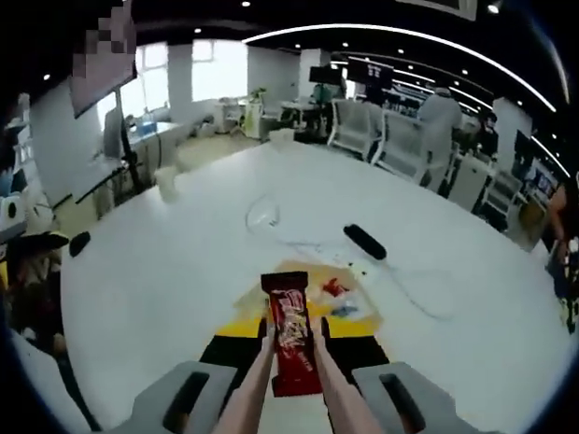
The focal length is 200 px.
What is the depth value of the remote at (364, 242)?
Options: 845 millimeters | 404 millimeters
404 millimeters
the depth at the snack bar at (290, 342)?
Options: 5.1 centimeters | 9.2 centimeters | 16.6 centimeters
9.2 centimeters
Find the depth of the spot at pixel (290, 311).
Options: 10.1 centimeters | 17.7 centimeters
10.1 centimeters
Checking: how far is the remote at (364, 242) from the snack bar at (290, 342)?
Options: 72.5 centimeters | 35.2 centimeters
35.2 centimeters
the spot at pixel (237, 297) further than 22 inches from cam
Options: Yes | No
No
